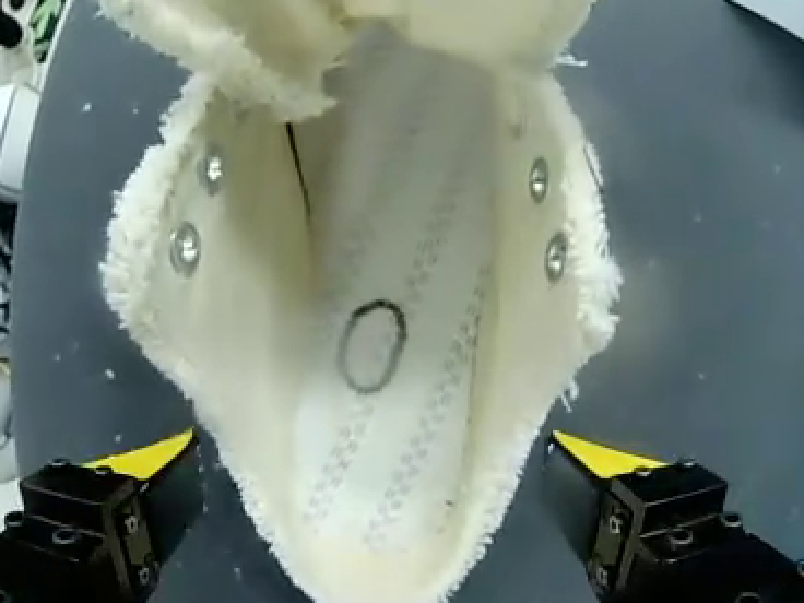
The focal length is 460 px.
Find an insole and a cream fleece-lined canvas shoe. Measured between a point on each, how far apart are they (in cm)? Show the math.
Insole: pixel (398, 158), depth ≈ 17.5 cm
Cream fleece-lined canvas shoe: pixel (359, 261), depth ≈ 17.0 cm
Gap across the image ≈ 4.3 cm
Depth gap = 17.5 - 17.0 = 0.5 cm
Straight-line distance = √(gap across the image² + depth gap²) = √(4.3² + 0.5²) = 4.3 cm
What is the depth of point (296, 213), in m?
0.152
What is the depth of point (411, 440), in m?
0.159
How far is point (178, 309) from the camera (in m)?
0.083
